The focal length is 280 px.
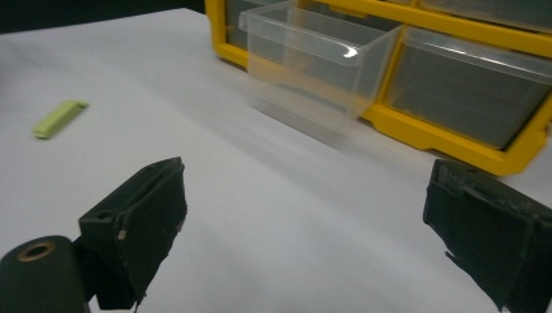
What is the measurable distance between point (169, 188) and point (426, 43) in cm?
25.0

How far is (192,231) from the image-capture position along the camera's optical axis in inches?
7.67

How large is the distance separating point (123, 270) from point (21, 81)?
0.393 meters

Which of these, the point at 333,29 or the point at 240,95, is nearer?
the point at 333,29

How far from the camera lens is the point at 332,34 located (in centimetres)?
28.3

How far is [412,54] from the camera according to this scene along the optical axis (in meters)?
0.258

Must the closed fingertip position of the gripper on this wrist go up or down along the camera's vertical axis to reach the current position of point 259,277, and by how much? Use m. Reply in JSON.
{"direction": "down", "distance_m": 0.068}

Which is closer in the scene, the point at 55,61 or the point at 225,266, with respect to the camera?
the point at 225,266

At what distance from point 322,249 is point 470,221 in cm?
13.1

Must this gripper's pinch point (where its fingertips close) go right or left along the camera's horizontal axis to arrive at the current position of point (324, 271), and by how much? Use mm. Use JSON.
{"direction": "right", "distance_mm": 22}

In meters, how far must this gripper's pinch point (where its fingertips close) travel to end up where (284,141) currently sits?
0.171

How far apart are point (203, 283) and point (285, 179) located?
0.105 metres

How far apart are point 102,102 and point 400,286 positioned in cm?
33.3

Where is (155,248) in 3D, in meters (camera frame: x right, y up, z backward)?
(-0.032, -0.025, -0.075)

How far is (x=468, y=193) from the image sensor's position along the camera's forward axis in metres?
0.071

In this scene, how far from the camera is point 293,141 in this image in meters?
0.284

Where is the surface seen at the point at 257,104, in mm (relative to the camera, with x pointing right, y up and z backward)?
(-22, 60, -333)

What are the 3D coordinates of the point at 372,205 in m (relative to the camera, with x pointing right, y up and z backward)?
(0.078, -0.039, -0.225)

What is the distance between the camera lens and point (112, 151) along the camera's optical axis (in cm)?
25.1

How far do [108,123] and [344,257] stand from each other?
0.254 meters

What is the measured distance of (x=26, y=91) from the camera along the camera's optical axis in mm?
316

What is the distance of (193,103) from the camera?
32.4cm

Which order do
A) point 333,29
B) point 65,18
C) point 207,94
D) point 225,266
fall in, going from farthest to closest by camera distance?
point 65,18 → point 207,94 → point 333,29 → point 225,266

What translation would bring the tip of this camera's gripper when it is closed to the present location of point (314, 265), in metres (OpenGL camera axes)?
(0.016, -0.064, -0.070)

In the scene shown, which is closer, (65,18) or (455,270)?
(455,270)

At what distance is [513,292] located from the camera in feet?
0.199

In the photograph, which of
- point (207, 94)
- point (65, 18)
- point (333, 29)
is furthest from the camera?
point (65, 18)
